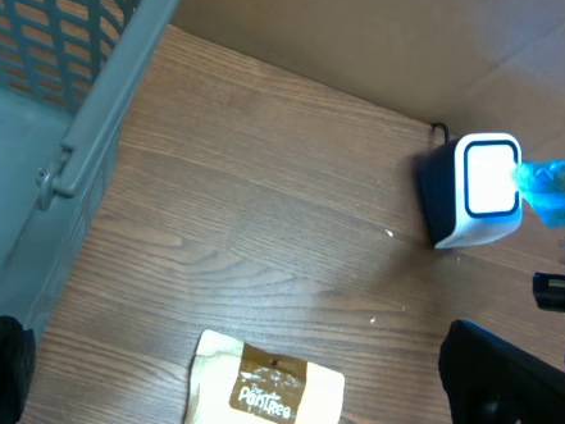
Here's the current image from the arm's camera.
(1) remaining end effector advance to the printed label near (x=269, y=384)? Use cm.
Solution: That'd be 21.1 centimeters.
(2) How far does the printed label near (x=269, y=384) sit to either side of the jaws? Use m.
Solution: My estimate is 0.041 meters to the right.
